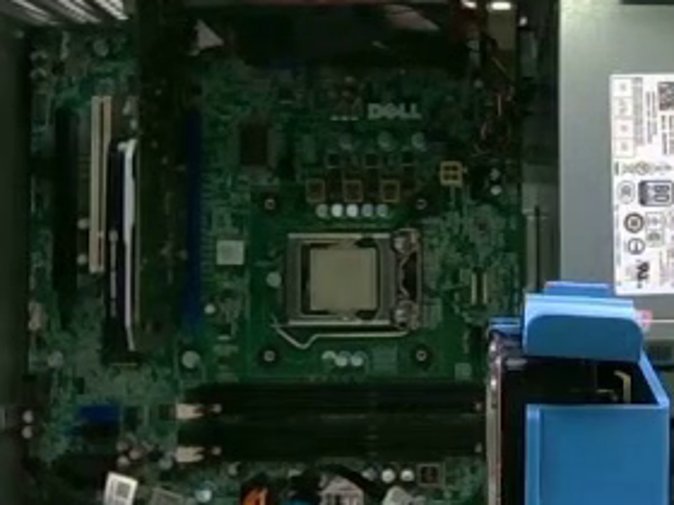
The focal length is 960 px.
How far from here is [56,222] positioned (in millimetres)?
494

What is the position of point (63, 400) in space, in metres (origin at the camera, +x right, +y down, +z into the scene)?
(-0.131, 0.073, 0.492)

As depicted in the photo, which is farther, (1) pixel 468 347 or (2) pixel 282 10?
(1) pixel 468 347

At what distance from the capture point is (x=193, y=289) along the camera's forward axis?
48.1cm

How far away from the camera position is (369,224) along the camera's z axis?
1.554 ft

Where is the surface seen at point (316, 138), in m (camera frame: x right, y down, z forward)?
(-0.009, -0.056, 0.481)

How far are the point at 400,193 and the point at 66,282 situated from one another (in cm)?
16.8

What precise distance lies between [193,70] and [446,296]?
165mm

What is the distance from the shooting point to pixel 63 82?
502mm

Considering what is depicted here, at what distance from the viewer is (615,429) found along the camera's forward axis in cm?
12.5

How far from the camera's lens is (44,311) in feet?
1.626

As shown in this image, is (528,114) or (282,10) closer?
(282,10)

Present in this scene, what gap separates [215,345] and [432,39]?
18.5cm

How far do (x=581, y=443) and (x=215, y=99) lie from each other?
1.277 feet

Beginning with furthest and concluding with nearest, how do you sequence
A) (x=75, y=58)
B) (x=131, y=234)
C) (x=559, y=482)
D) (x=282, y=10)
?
(x=75, y=58)
(x=131, y=234)
(x=282, y=10)
(x=559, y=482)

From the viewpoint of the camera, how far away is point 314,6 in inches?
13.68

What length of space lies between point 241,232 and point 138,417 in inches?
4.07

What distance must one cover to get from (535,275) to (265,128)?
152 millimetres

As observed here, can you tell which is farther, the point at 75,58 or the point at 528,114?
the point at 75,58

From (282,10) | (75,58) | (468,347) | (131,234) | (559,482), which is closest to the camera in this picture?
(559,482)

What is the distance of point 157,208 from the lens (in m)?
0.438

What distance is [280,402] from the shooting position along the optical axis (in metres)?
0.473

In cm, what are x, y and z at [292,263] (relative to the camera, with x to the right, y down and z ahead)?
(-2.0, 0.5, 47.5)
